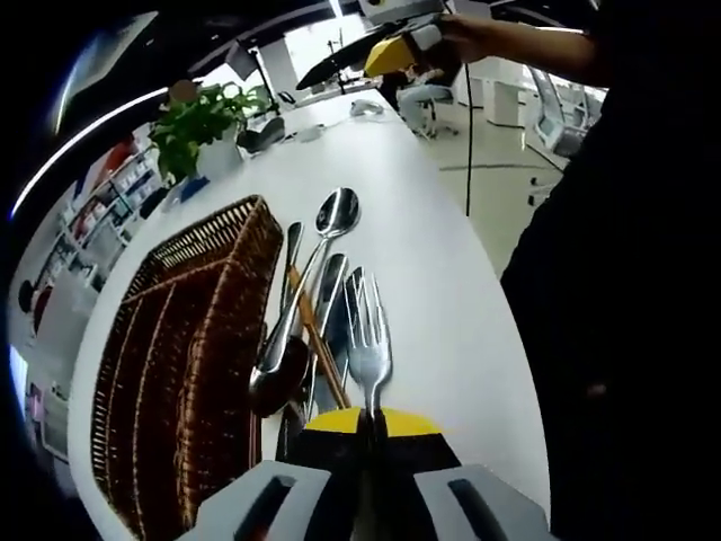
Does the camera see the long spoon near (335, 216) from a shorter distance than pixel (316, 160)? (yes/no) Yes
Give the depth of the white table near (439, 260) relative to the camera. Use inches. 7.0
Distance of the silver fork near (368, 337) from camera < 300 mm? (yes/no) Yes
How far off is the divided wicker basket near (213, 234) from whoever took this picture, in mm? 240
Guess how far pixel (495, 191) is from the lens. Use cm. 134.5
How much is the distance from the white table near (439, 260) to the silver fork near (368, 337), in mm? 81
